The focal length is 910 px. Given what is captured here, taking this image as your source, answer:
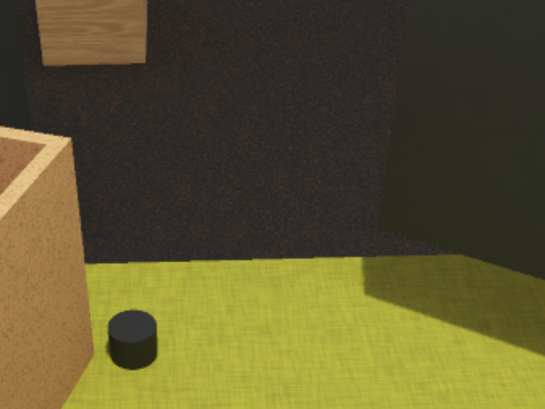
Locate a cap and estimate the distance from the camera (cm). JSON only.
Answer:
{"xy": [133, 340], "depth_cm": 58.8}

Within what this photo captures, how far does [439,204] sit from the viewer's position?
0.581 m

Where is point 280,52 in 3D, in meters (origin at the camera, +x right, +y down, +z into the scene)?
(0.021, -0.447, 2.740)

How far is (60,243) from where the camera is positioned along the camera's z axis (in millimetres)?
526

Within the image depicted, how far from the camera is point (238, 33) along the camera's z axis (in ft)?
9.344

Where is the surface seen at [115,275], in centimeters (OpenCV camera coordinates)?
(-11.9, 5.4, 68.4)

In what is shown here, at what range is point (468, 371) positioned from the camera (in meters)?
0.616

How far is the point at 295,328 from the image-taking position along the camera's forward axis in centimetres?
64.3

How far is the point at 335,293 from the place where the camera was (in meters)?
0.678

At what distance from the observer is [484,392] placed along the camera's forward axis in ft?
1.971

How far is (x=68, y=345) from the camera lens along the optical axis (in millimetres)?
563
